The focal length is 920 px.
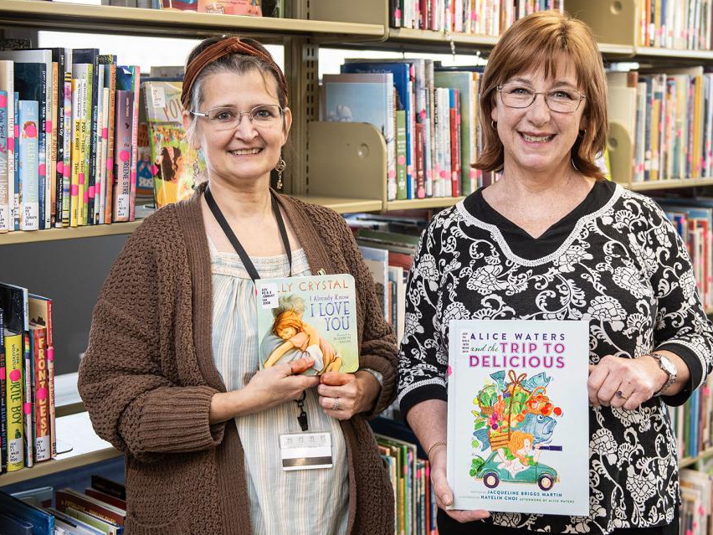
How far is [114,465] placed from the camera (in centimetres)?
234

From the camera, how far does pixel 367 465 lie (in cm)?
181

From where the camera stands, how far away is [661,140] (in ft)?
10.6

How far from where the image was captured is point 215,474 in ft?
5.48

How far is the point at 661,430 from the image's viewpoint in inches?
66.0

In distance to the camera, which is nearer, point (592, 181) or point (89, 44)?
point (592, 181)

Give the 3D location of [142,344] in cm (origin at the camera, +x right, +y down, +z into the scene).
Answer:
(-38, 14, 164)

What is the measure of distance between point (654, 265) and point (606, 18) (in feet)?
5.49

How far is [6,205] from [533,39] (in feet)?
3.39

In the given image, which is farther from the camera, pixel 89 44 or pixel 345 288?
pixel 89 44

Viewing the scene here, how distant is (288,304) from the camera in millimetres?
1664

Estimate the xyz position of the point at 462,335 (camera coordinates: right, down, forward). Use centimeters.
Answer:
(18, 12, 157)

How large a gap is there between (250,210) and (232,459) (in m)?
0.47

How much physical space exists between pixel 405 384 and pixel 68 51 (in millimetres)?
924

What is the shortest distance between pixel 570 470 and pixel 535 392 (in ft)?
0.47

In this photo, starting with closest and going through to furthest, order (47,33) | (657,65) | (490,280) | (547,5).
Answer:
(490,280) → (47,33) → (547,5) → (657,65)

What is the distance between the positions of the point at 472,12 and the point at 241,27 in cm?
86

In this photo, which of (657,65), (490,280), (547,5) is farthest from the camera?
(657,65)

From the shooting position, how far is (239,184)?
1.76 m

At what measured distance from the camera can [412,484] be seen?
8.21ft

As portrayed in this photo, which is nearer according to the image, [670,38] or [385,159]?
[385,159]

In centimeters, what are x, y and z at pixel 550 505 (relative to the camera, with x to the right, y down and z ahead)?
(33, 40, 155)

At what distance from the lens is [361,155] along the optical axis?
2345mm
